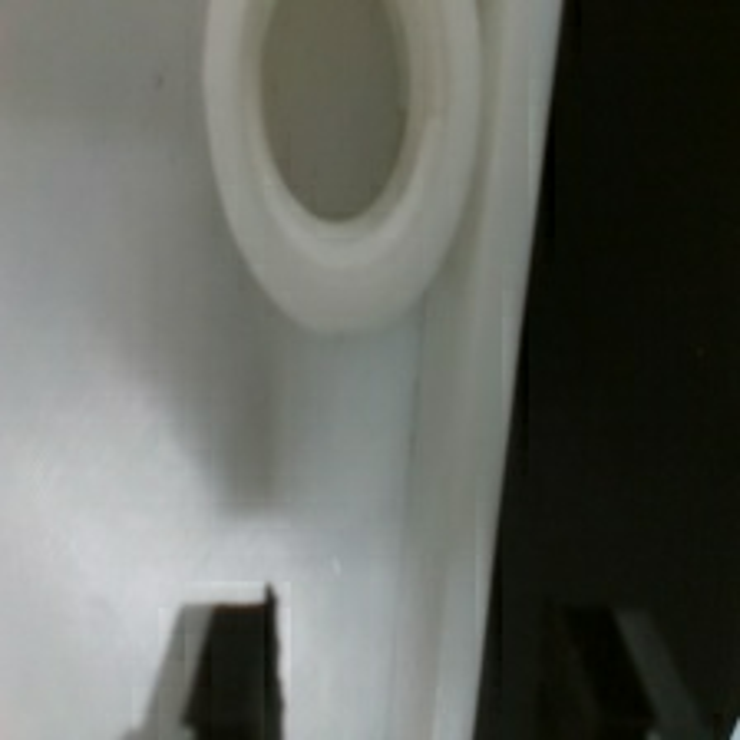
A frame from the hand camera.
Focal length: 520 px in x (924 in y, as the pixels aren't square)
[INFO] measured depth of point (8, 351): 3.4 inches
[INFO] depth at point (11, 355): 3.4 inches
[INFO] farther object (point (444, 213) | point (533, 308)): point (533, 308)
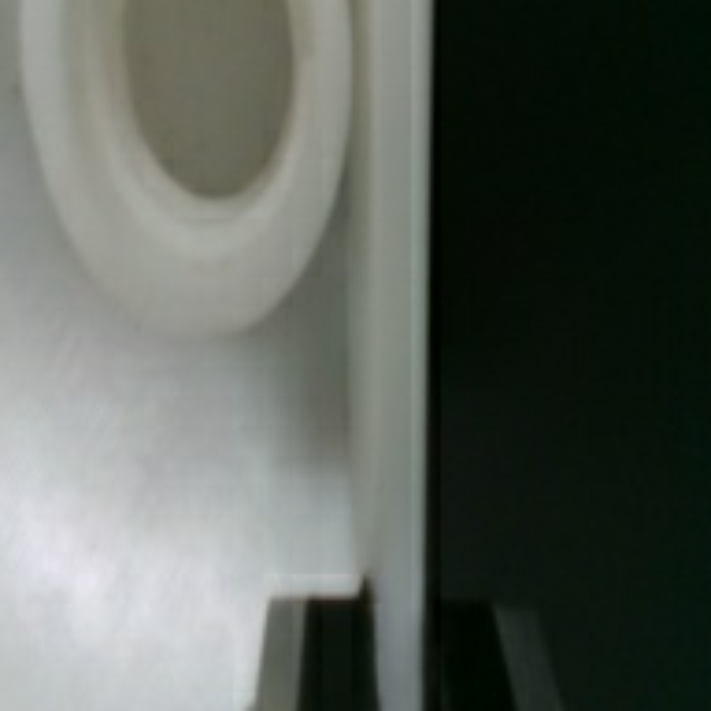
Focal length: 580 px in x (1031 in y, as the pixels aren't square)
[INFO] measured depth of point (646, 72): 4.1 inches
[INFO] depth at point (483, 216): 4.2 inches
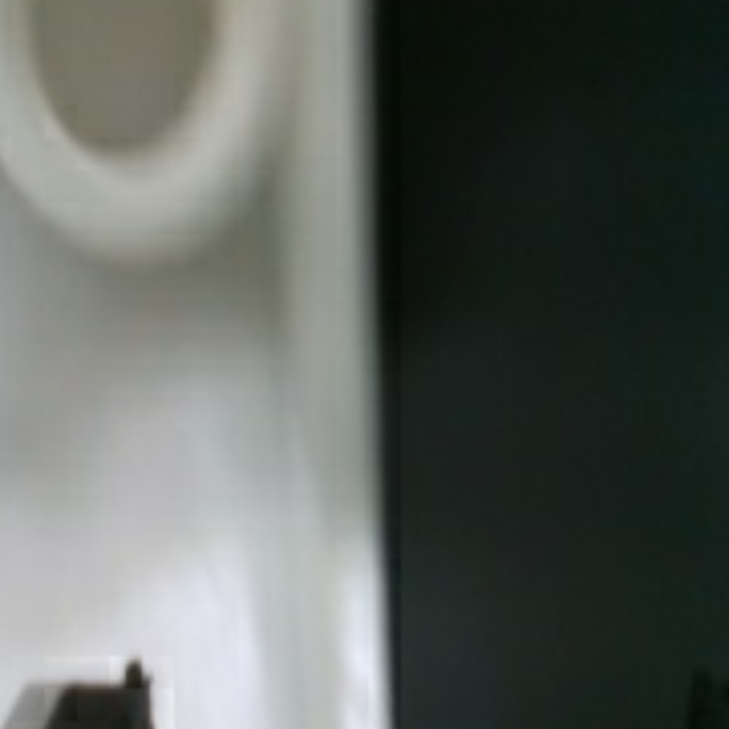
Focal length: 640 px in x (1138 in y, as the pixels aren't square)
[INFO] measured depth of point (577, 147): 4.8 inches
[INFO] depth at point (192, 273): 3.7 inches
